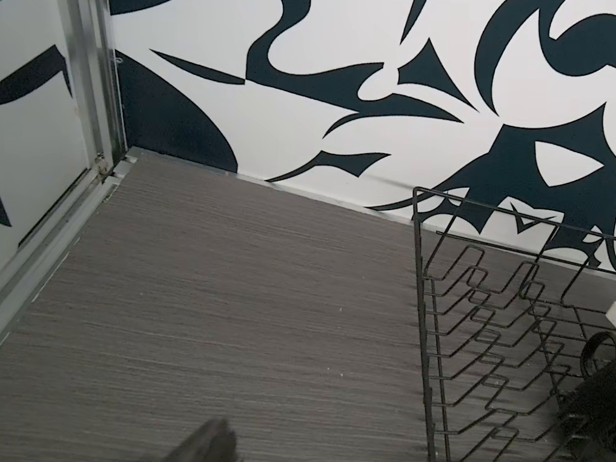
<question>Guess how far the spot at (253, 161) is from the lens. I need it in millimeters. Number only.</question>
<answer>614</answer>
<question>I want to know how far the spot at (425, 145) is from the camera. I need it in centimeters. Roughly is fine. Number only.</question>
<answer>54</answer>
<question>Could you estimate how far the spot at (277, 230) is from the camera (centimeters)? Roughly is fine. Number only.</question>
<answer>55</answer>
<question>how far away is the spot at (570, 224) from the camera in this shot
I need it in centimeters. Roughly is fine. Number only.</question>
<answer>58</answer>
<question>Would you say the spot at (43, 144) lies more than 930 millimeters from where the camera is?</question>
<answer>no</answer>
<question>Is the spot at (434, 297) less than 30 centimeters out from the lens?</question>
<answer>no</answer>
